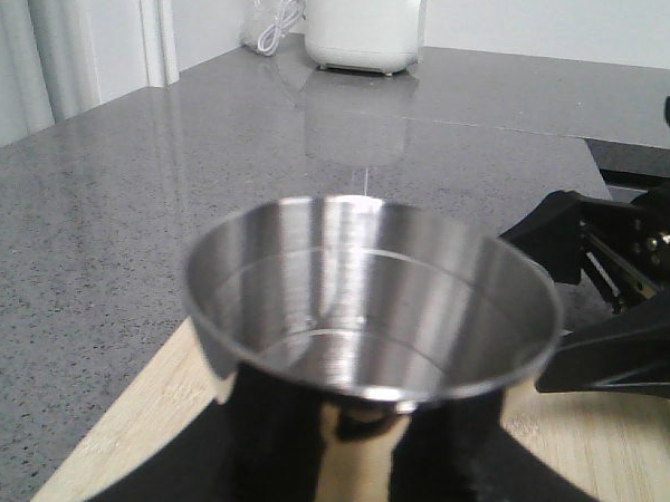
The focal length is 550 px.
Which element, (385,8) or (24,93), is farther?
(385,8)

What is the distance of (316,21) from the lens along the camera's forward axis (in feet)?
3.070

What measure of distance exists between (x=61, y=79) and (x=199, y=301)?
0.684 m

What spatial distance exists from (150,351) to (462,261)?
252mm

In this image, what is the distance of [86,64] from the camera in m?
0.698

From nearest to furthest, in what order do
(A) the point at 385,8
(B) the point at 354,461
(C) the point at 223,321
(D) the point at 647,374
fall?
(B) the point at 354,461
(C) the point at 223,321
(D) the point at 647,374
(A) the point at 385,8

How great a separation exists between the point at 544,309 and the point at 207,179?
48.5 centimetres

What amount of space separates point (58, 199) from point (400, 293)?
17.58 inches

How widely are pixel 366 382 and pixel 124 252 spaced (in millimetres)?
329

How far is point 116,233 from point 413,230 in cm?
37.1

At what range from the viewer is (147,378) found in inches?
10.99

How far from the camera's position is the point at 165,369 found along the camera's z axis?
0.285 meters

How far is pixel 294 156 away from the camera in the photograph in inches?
23.90

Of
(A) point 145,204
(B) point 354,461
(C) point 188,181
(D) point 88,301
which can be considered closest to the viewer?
(B) point 354,461

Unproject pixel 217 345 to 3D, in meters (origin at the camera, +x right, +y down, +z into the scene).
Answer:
(-0.014, 0.011, 0.067)

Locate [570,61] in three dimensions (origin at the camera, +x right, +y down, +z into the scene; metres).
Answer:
(0.510, -0.411, 1.183)

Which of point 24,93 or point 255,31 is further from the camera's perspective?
point 255,31

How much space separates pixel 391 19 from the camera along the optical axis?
90.1 centimetres

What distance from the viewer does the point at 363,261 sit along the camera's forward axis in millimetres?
125

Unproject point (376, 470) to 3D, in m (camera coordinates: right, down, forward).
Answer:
(0.005, 0.026, 0.066)

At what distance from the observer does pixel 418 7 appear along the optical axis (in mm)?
909

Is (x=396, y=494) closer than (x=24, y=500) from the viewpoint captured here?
Yes

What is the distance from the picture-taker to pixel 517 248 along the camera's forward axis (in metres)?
0.296
